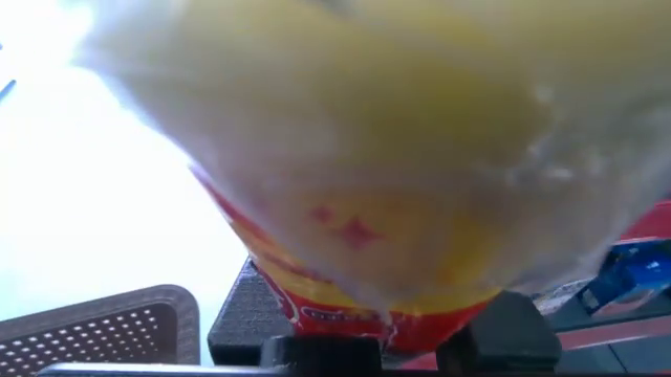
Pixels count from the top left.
### Range to the point at (163,342)?
320 mm

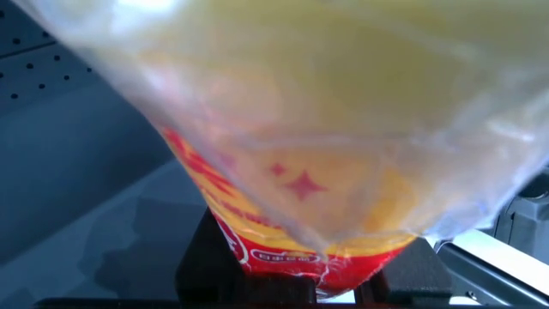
### Range to the point at (172,174)?
202 mm

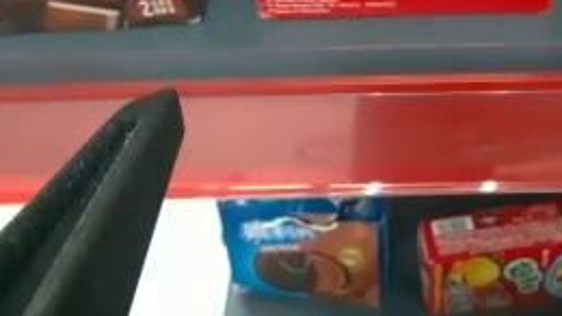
### Range to the point at (197,68)?
245 mm

